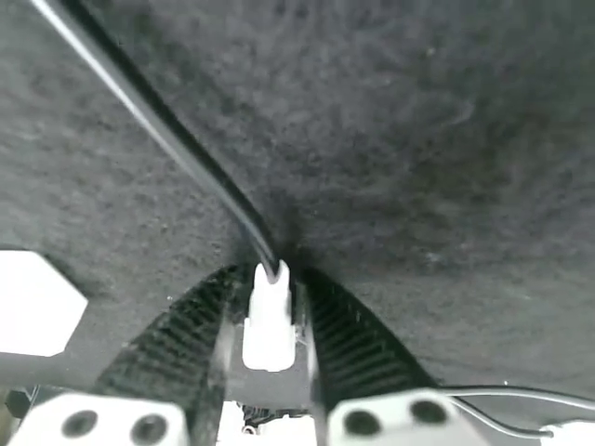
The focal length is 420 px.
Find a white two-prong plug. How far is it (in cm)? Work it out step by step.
Pixel: (268, 325)
Edges: (248, 315), (291, 317)
Apparent size = √((291 − 248)² + (317 − 315)²) = 43 px
Physical size ≈ 1.2 cm
Depth = focal length × physical size / apparent size = 420 × 1.2 / 43 = 11.7 cm
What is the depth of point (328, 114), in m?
0.08
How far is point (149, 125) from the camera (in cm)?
7.1
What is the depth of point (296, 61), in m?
0.07
